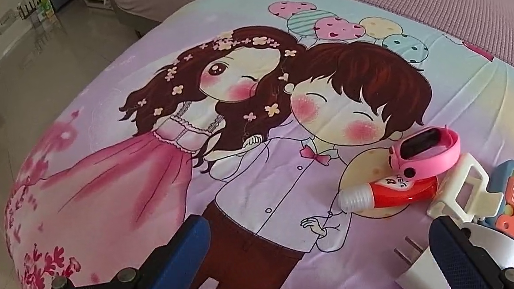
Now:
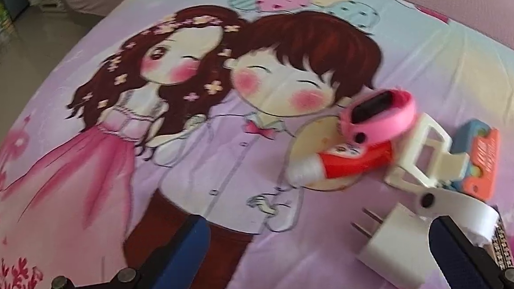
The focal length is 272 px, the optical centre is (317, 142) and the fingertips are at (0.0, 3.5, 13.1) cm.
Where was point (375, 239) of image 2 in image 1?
[414, 266]
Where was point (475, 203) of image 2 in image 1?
[504, 239]
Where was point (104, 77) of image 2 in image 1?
[160, 86]
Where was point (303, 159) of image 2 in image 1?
[355, 187]
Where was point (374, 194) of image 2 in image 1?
[416, 225]
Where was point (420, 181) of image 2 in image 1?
[458, 216]
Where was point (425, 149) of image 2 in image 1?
[465, 186]
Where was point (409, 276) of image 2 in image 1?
out of view
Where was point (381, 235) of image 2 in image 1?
[419, 263]
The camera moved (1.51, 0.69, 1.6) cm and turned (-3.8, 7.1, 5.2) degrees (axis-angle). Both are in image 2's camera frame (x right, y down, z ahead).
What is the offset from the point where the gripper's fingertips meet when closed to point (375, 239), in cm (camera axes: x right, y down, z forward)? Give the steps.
Same point in image 1: (414, 266)
Lens distortion: too large to triangulate
Depth ~ 14.6 cm
Right of the camera ~ 3.3 cm
Down from the camera ~ 5.5 cm
Offset = (right, down, depth) - fingertips = (3.3, 5.5, 14.6) - (0.0, 3.5, 13.1) = (3.3, 2.0, 1.5) cm
If I closed now, would that point be between the fingertips? no
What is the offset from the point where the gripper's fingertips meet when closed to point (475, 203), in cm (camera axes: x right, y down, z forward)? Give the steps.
Same point in image 1: (504, 239)
Lens distortion: too large to triangulate
Depth ~ 13.5 cm
Right of the camera ~ 9.1 cm
Down from the camera ~ 3.5 cm
Offset = (right, down, depth) - fingertips = (9.1, 3.5, 13.5) - (0.0, 3.5, 13.1) = (9.1, 0.0, 0.4) cm
If I closed now, would that point be between the fingertips? no
